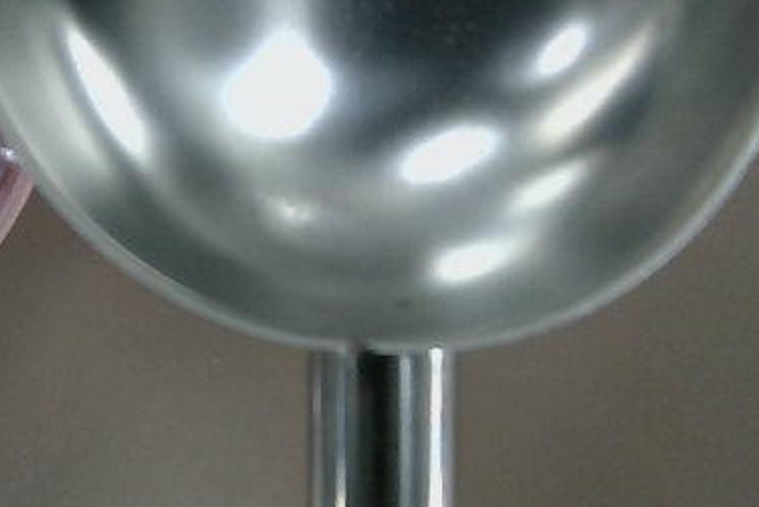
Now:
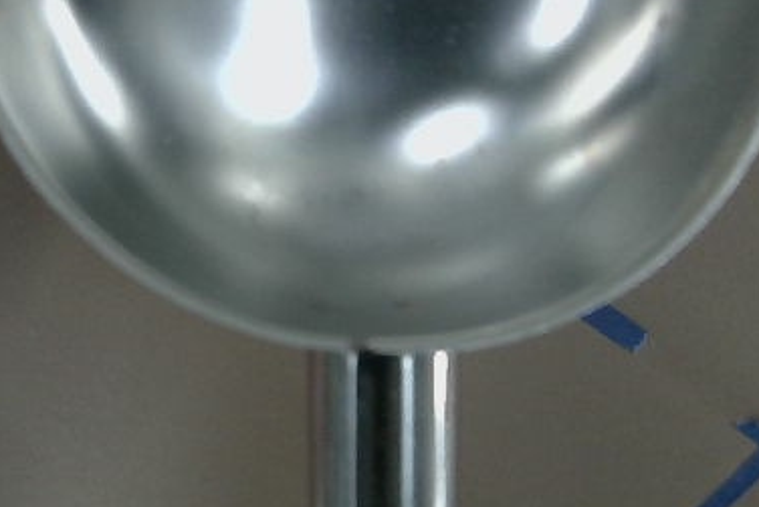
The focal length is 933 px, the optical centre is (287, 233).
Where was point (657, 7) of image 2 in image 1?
moved
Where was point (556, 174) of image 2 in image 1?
moved
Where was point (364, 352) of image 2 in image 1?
moved
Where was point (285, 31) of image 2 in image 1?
moved
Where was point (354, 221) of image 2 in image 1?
moved
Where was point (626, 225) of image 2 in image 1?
moved
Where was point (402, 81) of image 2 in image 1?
moved
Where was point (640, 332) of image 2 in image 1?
out of view
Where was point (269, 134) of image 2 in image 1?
moved
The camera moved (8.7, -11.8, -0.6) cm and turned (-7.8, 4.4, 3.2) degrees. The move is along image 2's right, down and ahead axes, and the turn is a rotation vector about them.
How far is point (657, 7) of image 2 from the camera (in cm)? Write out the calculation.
Same point in image 1: it moved, so can't triangulate
Depth by eye ≈ 12.0 cm
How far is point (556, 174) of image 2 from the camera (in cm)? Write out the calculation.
Same point in image 1: it moved, so can't triangulate
Depth by eye ≈ 11.9 cm
